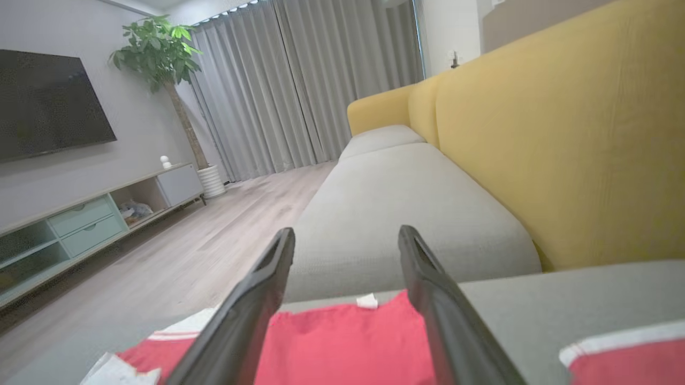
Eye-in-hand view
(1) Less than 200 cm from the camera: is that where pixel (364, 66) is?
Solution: No
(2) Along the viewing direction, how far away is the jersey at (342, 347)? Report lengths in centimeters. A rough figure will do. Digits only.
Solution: 27
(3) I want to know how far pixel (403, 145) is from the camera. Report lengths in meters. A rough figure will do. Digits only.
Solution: 1.41
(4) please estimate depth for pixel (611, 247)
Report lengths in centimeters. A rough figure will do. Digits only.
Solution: 39
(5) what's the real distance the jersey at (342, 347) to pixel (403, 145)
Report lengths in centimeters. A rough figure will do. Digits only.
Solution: 129
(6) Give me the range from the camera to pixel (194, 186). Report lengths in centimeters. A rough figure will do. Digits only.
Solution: 275
